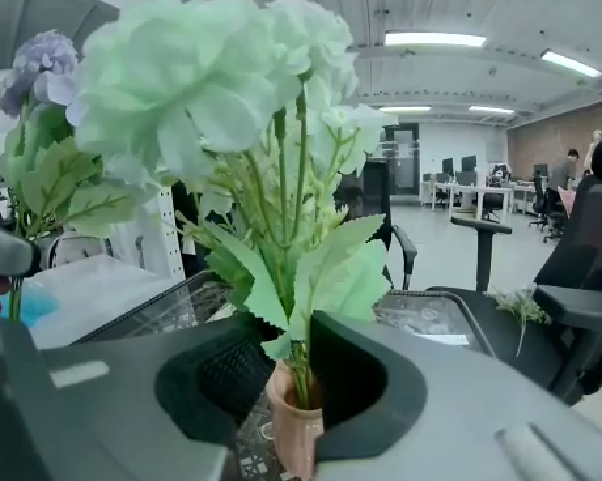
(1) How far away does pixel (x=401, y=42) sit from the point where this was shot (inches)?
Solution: approx. 56.8 inches
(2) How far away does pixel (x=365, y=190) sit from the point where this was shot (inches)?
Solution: approx. 38.8 inches
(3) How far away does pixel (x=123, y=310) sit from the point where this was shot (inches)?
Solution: approx. 16.3 inches
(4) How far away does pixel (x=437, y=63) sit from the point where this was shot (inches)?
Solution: approx. 85.4 inches
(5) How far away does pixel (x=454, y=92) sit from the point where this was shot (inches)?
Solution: approx. 121.1 inches
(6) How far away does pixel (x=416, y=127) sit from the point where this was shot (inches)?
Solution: approx. 154.8 inches
